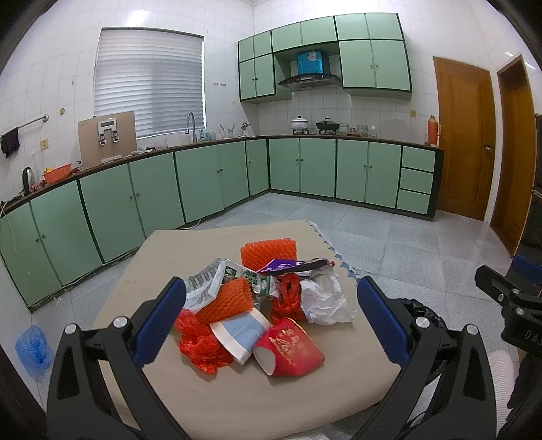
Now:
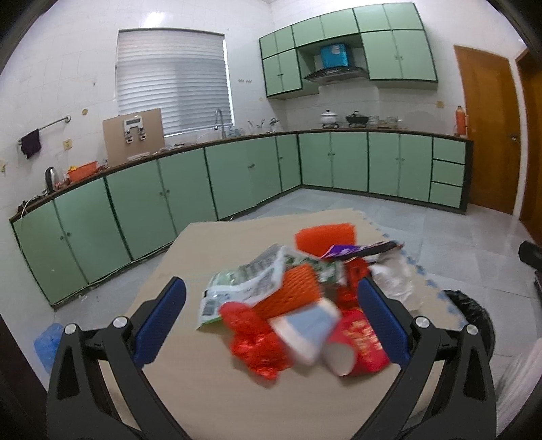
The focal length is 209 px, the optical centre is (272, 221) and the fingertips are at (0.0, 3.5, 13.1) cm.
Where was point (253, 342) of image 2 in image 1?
[195, 342]
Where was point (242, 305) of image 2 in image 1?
[188, 311]
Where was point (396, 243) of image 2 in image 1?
[326, 261]
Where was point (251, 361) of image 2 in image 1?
[194, 358]
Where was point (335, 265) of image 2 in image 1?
[269, 279]
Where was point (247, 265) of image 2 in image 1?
[195, 276]
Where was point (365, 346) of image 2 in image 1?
[291, 352]
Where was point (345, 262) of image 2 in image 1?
[278, 277]
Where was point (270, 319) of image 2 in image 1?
[210, 323]
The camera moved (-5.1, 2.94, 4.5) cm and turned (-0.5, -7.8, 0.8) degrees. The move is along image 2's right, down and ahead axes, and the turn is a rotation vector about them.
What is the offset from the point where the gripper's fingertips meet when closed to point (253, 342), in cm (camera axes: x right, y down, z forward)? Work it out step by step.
Same point in image 1: (195, 342)
Lens distortion: too large to triangulate
Depth by eye ≈ 22.2 cm
Right of the camera ≈ -2.3 cm
Down from the camera ≈ 14.7 cm
From the fingertips = (right, down, depth) - fingertips = (-2.3, 14.7, 22.2) - (0.0, 3.5, 13.1) = (-2.3, 11.2, 9.1) cm
Between the fingers? no
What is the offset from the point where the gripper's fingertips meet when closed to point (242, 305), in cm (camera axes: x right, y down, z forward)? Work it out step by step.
Same point in image 1: (188, 311)
Lens distortion: too large to triangulate
Depth by eye ≈ 25.0 cm
Right of the camera ≈ -3.9 cm
Down from the camera ≈ 10.7 cm
From the fingertips = (right, down, depth) - fingertips = (-3.9, 10.7, 25.0) - (0.0, 3.5, 13.1) = (-3.9, 7.2, 11.9) cm
Between the fingers? no
